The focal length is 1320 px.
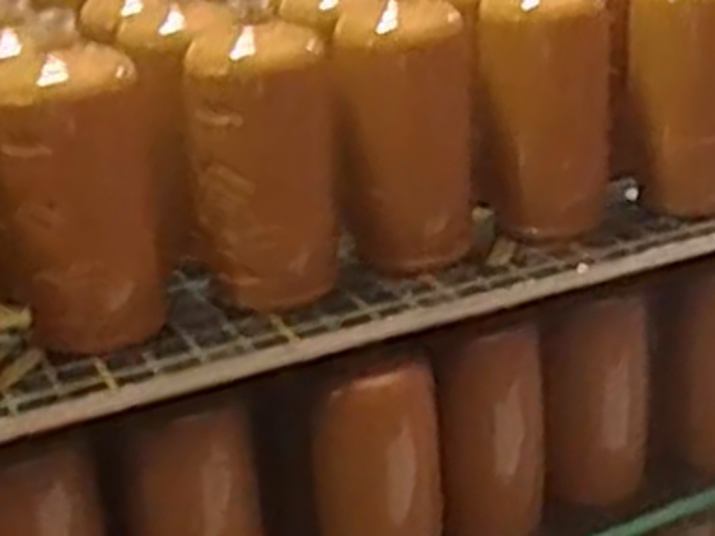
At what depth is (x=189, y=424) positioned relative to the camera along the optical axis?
2.685 ft

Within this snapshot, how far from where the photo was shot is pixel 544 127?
86.0cm

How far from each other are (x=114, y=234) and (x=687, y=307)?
40.9cm

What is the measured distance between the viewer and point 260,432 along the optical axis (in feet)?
2.74

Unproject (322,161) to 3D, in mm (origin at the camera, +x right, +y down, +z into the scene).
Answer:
(-21, -66, 813)

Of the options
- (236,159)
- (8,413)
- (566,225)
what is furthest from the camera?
(566,225)

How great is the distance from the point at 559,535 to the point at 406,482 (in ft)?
0.47

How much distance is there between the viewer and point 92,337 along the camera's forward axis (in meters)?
0.78

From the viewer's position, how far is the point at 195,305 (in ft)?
2.68

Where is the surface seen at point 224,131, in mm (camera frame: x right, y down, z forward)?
(-78, -81, 782)

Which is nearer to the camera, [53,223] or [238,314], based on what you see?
[53,223]

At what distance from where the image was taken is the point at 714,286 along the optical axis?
3.043 ft

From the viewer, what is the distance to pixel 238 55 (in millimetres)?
768

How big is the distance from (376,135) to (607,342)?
237 mm

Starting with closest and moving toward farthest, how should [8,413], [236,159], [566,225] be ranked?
[8,413] < [236,159] < [566,225]

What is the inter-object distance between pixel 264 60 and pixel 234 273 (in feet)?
0.44

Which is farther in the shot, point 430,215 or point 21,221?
point 430,215

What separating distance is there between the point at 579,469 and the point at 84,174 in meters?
0.41

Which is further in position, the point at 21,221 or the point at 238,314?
the point at 238,314

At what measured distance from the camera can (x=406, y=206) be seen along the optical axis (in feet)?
2.75

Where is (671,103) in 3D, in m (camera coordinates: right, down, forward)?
(0.214, -0.112, 0.881)

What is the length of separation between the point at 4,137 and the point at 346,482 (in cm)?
30.4

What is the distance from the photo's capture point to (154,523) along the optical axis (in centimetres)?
82.2
